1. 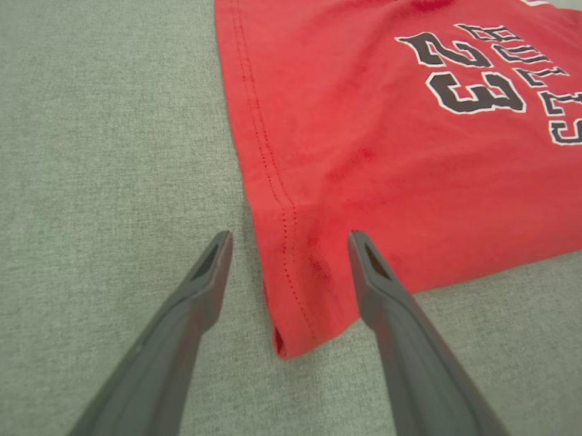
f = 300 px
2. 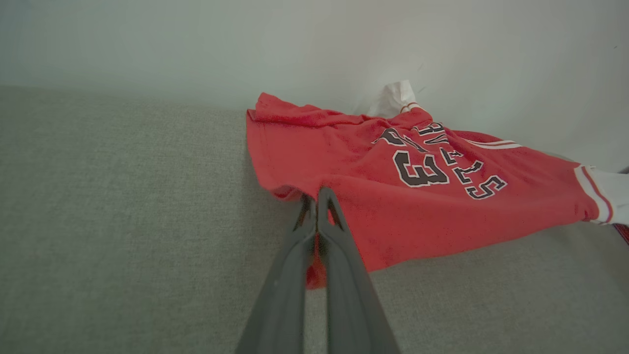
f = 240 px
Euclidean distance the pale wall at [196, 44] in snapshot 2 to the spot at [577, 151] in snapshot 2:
1097 millimetres
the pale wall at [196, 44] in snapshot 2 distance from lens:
304 millimetres
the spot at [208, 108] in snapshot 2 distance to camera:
230 millimetres
